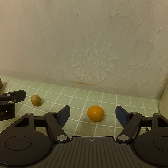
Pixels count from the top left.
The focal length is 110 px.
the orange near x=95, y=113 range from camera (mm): 192
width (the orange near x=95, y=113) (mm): 35
